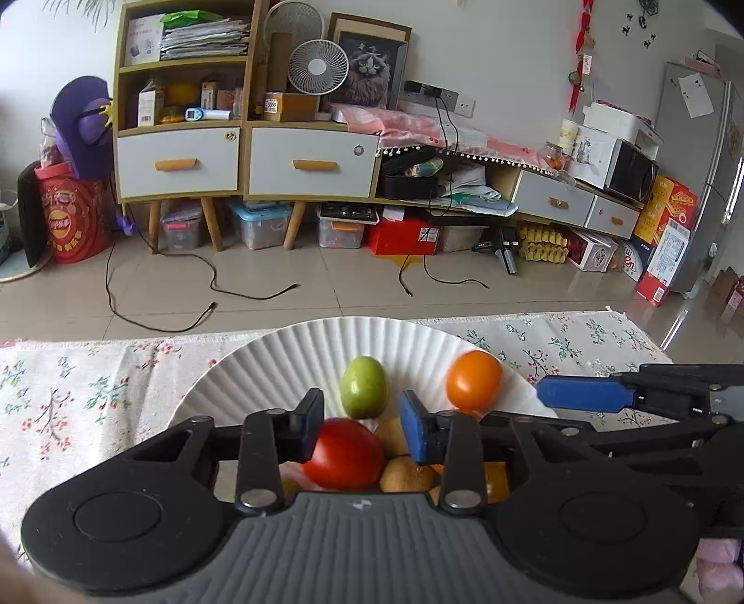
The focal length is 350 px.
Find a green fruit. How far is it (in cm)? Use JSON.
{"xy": [363, 387], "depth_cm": 18.0}
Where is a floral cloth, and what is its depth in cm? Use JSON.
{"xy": [84, 394], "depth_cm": 18.0}
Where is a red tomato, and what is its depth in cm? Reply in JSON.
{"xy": [347, 453], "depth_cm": 15.2}
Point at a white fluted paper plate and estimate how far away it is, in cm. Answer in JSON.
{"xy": [288, 358], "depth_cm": 19.9}
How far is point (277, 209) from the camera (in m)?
1.024
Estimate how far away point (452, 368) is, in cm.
19.5
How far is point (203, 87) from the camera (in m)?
0.795
